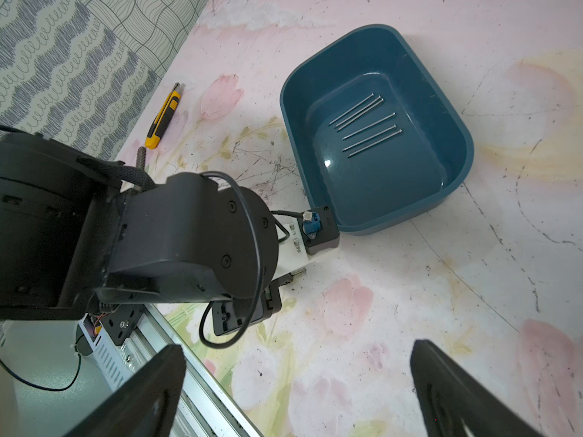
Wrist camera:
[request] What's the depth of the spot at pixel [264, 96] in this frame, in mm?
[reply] 456
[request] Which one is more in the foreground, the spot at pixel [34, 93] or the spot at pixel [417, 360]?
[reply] spot at pixel [417, 360]
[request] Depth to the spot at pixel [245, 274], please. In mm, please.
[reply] 140
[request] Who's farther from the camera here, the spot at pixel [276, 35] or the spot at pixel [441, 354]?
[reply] spot at pixel [276, 35]
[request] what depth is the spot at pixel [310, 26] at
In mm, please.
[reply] 460
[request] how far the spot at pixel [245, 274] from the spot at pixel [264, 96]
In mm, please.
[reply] 397
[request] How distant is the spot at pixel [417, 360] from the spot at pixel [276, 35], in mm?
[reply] 569
